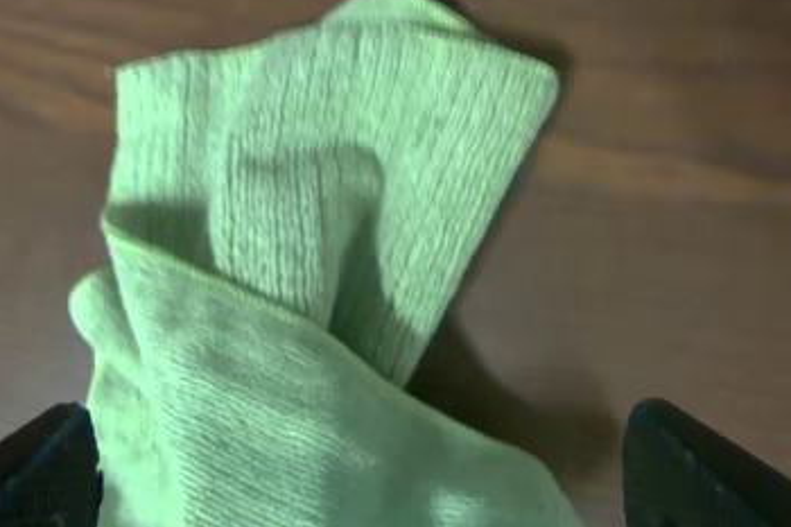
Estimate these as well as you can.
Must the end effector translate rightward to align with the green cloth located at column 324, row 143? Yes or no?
no
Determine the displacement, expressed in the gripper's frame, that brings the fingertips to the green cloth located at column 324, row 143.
11 mm to the left / 25 mm down / 178 mm forward
